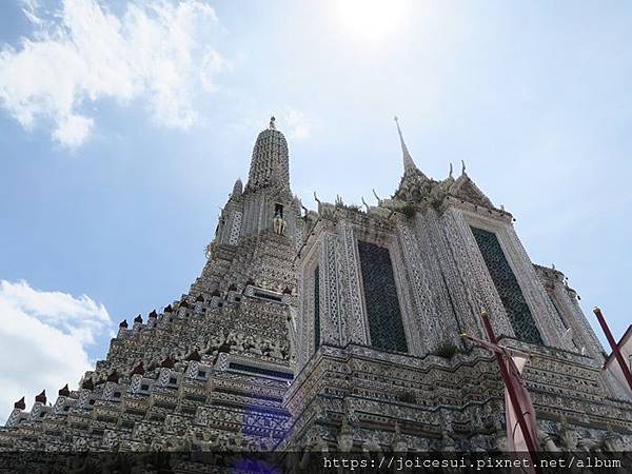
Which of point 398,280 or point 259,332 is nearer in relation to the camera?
point 398,280

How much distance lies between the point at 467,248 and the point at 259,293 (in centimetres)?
1269

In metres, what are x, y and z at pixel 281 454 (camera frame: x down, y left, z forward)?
(4.14, 0.65, 10.22)

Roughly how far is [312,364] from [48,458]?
374 inches

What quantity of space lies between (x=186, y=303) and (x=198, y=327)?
3.27 m

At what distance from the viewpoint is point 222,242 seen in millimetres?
35062

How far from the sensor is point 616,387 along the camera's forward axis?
13438mm

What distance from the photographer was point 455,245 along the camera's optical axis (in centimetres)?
1370

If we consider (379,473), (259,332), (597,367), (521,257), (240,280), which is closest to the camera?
(379,473)

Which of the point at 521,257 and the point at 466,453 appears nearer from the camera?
the point at 466,453

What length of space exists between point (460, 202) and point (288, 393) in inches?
284

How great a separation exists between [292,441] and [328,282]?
154 inches

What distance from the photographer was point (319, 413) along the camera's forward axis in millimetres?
9539

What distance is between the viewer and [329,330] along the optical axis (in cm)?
1174

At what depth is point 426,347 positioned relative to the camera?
1212 cm

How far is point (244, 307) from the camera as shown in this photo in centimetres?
2283

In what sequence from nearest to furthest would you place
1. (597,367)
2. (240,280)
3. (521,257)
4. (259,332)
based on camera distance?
1. (597,367)
2. (521,257)
3. (259,332)
4. (240,280)

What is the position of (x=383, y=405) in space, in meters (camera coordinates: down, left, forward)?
(3.14, -1.27, 10.04)

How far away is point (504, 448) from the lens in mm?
9117

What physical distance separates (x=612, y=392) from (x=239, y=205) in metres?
29.4

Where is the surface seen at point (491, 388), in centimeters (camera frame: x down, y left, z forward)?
(294, -341, 1045)

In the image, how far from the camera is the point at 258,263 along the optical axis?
92.6 ft

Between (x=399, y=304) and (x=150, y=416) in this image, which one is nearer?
(x=399, y=304)
